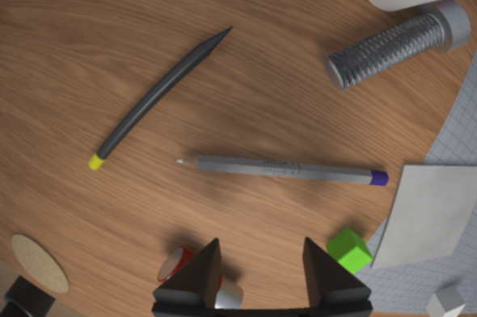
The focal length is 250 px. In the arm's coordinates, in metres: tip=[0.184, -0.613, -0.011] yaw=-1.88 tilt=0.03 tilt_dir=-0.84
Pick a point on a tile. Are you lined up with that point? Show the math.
Tile: at (428, 212)
Spot straight below the gripper: (260, 217)
Error right in the picture ≈ 0.134 m
Error up in the picture ≈ -0.001 m
Picture right, in the arm's axes = (cos(yaw), sin(yaw)) = (cos(-1.88), sin(-1.88)) = (-0.304, -0.953)
Picture up, in the arm's axes = (-sin(yaw), cos(yaw)) = (0.953, -0.304)
Move = error right × picture right + error up × picture up = 0.134 × (-0.304, -0.953) + (-0.001) × (0.953, -0.304) = (-0.042, -0.127) m
Goal = tip + move = (0.184, -0.613) + (-0.042, -0.127) = (0.142, -0.740) m
Length of the move = √((-0.042)² + (-0.127)²) = 0.134 m
Lined up (within 0.02 m)? 0.134 ≥ 0.02, so no
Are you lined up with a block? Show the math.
Block: at (349, 250)
Spot straight below the gripper: (260, 217)
Error right in the picture ≈ 0.060 m
Error up in the picture ≈ -0.016 m
Picture right, in the arm's axes = (cos(yaw), sin(yaw)) = (cos(-1.88), sin(-1.88)) = (-0.304, -0.953)
Picture up, in the arm's axes = (-sin(yaw), cos(yaw)) = (0.953, -0.304)
Move = error right × picture right + error up × picture up = 0.060 × (-0.304, -0.953) + (-0.016) × (0.953, -0.304) = (-0.033, -0.052) m
Goal = tip + move = (0.184, -0.613) + (-0.033, -0.052) = (0.151, -0.665) m
Length of the move = √((-0.033)² + (-0.052)²) = 0.062 m
Lined up (within 0.02 m)? 0.062 ≥ 0.02, so no
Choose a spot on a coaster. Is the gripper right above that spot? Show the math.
Coaster: at (40, 263)
Spot straight below the gripper: (260, 217)
Error right in the picture ≈ -0.257 m
Error up in the picture ≈ -0.078 m
Picture right, in the arm's axes = (cos(yaw), sin(yaw)) = (cos(-1.88), sin(-1.88)) = (-0.304, -0.953)
Picture up, in the arm's axes = (-sin(yaw), cos(yaw)) = (0.953, -0.304)
Move = error right × picture right + error up × picture up = -0.257 × (-0.304, -0.953) + (-0.078) × (0.953, -0.304) = (0.004, 0.269) m
Goal = tip + move = (0.184, -0.613) + (0.004, 0.269) = (0.188, -0.344) m
Length of the move = √(0.004² + 0.269²) = 0.269 m
Lined up (within 0.02 m)? 0.269 ≥ 0.02, so no
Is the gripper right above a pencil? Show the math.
Pencil: at (286, 169)
Spot straight below the gripper: (260, 217)
Error right in the picture ≈ 0.015 m
Error up in the picture ≈ 0.039 m
Picture right, in the arm's axes = (cos(yaw), sin(yaw)) = (cos(-1.88), sin(-1.88)) = (-0.304, -0.953)
Picture up, in the arm's axes = (-sin(yaw), cos(yaw)) = (0.953, -0.304)
Move = error right × picture right + error up × picture up = 0.015 × (-0.304, -0.953) + 0.039 × (0.953, -0.304) = (0.033, -0.026) m
Goal = tip + move = (0.184, -0.613) + (0.033, -0.026) = (0.217, -0.639) m
Length of the move = √(0.033² + (-0.026)²) = 0.042 m
Lined up (within 0.02 m)? 0.042 ≥ 0.02, so no
